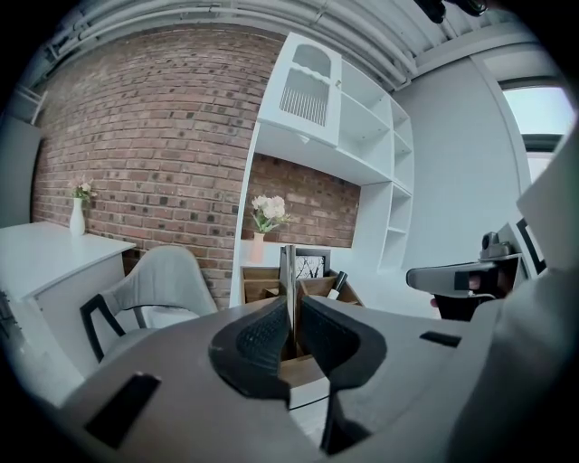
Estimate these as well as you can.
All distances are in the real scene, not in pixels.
How far is the point at (351, 233) from the point at (216, 133)? 1054 millimeters
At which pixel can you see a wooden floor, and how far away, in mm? no wooden floor visible
Locate any container with one point. (318, 288)
The point at (245, 316) — depth? 70 millimeters
